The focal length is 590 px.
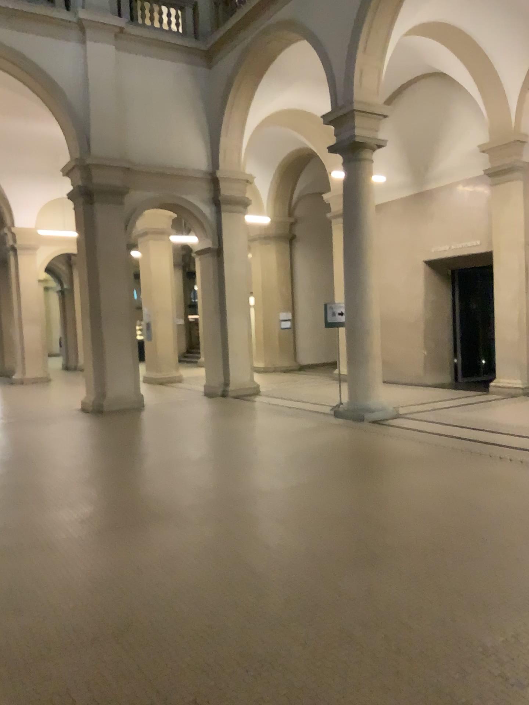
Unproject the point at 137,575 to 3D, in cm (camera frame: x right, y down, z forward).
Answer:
(-78, 144, 367)

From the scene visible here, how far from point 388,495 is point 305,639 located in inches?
87.6

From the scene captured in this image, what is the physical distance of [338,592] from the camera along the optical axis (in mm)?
3352

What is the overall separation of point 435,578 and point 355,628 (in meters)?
0.75

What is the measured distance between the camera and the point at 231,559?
3854 mm

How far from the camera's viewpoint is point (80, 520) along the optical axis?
470cm

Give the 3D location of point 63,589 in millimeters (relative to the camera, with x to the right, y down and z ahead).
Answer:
(-1194, 1461, 3521)

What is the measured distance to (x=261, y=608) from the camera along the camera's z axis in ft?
10.5

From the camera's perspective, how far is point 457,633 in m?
2.88

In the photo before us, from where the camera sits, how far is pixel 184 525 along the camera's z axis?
4.49 metres

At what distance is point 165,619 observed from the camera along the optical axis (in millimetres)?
3119

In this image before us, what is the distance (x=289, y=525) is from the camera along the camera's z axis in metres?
4.39

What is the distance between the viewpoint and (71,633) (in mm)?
3025

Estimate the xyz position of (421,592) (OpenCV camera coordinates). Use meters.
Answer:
(0.89, 1.39, 3.32)
